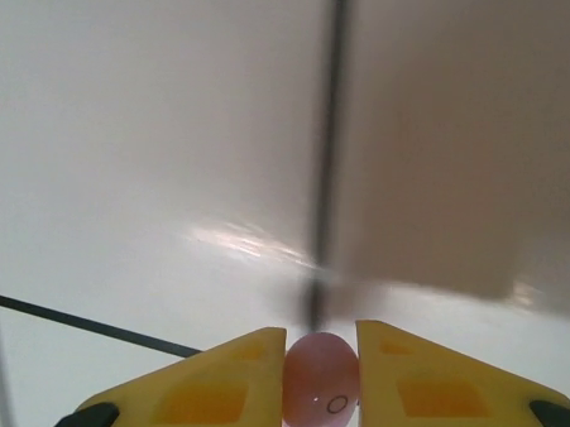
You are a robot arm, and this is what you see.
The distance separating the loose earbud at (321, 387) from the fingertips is 6 mm.
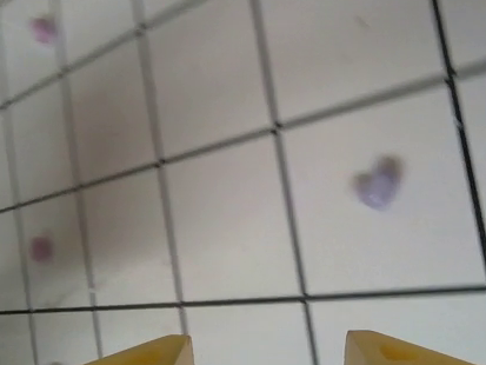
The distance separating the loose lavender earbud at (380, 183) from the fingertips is 163 mm.
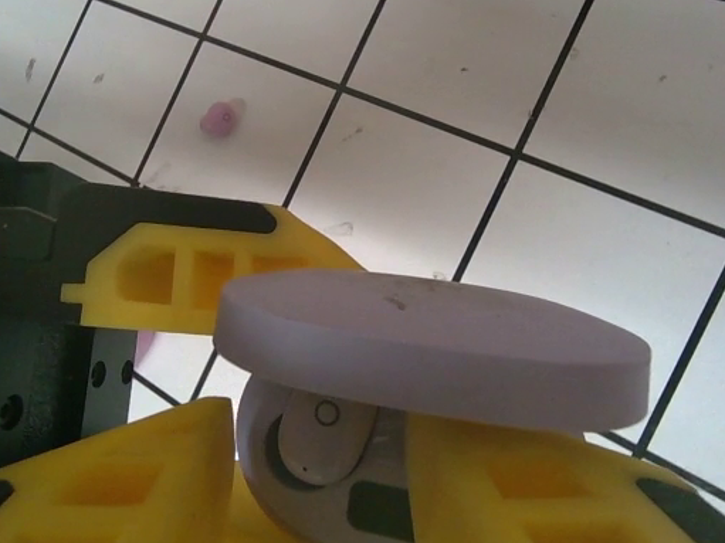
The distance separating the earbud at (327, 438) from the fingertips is 3 mm.
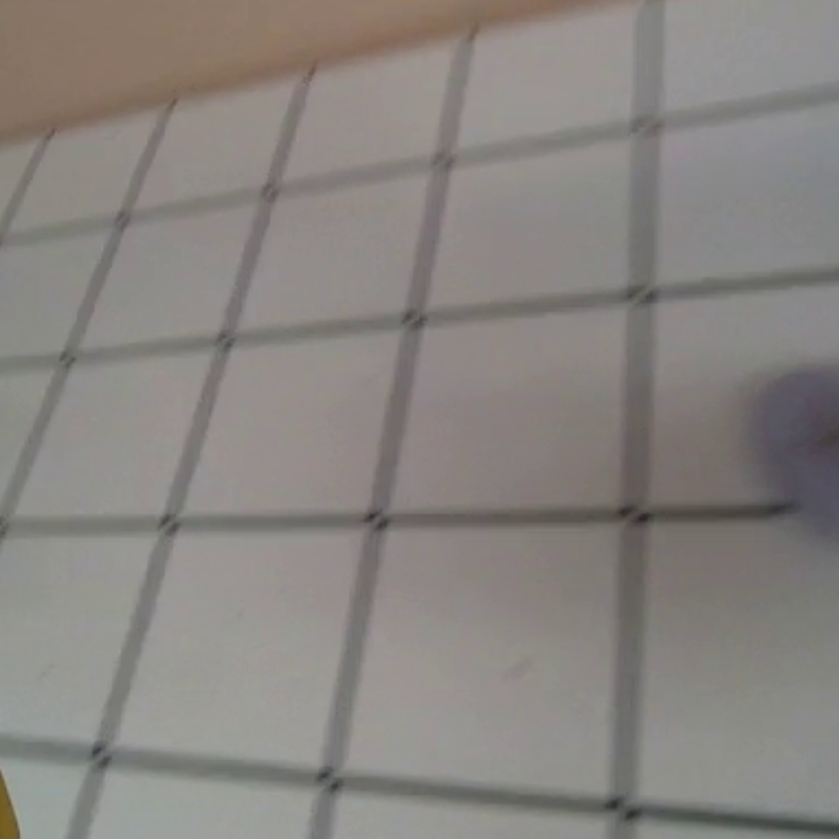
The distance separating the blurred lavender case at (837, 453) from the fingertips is 218 mm.
